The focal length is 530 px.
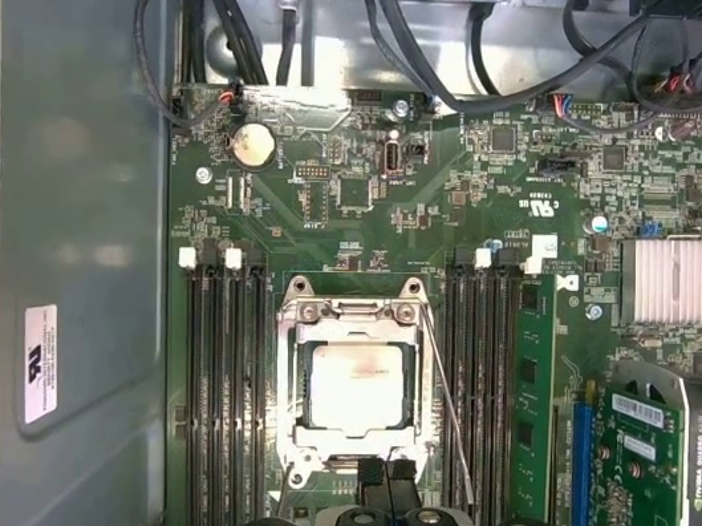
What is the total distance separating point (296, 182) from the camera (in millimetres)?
257

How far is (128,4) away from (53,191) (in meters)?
0.097

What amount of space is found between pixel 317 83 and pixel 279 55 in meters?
0.024

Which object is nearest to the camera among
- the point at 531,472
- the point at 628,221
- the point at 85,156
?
the point at 85,156

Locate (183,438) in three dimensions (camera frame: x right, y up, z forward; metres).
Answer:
(-0.080, -0.084, 0.249)

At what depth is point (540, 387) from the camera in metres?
0.234

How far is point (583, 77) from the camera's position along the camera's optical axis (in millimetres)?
279

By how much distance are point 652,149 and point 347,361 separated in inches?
7.48

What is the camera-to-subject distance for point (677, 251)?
25.8cm

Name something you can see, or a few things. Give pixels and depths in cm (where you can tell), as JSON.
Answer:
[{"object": "cpu cover", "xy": [292, 399], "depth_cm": 25.2}, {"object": "thin wire lever", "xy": [447, 399]}]

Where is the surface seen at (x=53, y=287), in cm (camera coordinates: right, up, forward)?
(-8.4, -0.7, 14.9)

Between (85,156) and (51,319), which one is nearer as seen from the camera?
(51,319)

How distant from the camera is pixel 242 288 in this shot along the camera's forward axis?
0.251 metres

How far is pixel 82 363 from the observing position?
168mm

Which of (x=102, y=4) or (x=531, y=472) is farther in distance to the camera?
(x=531, y=472)

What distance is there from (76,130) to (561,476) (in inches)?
10.30

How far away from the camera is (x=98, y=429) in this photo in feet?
0.590

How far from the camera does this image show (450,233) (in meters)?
0.261
